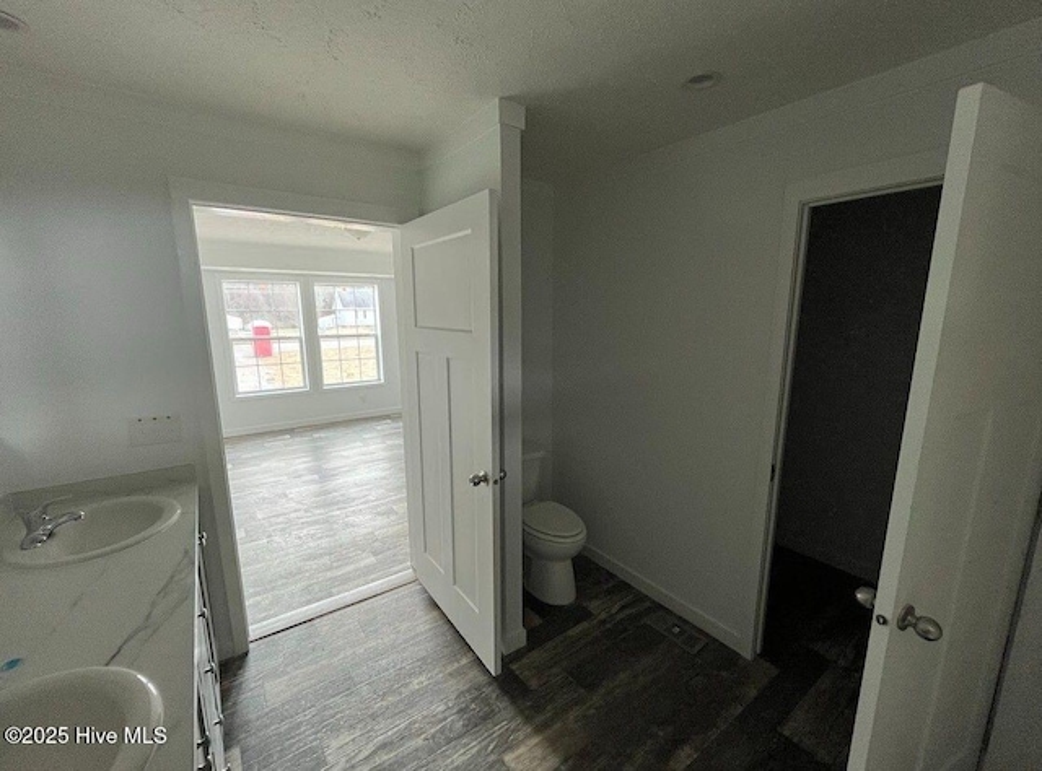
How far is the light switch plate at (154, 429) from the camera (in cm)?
167.9
